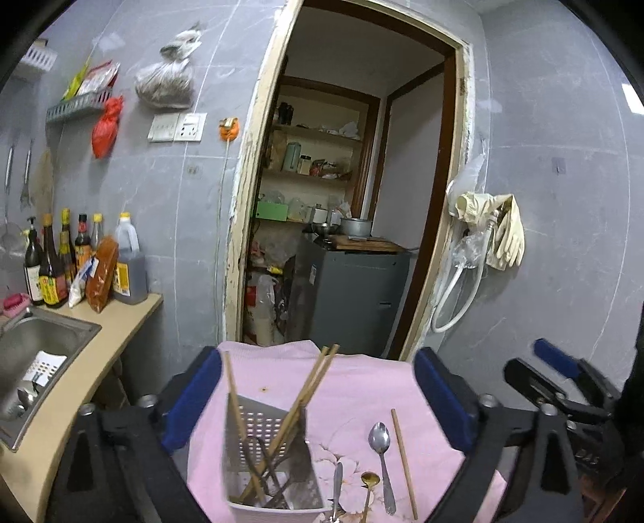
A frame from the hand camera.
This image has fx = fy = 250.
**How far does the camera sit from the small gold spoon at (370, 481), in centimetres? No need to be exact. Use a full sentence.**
The distance from the camera to the small gold spoon at (370, 481) is 26 centimetres.

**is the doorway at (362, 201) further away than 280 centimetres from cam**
No.

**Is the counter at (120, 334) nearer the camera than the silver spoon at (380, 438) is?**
No.

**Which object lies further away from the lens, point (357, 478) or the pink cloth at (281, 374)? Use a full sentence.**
For point (357, 478) versus the pink cloth at (281, 374), the deeper object is the pink cloth at (281, 374).

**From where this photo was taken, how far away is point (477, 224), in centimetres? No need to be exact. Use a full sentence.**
The depth of point (477, 224) is 66 centimetres.

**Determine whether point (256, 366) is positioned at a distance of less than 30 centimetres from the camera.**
No.

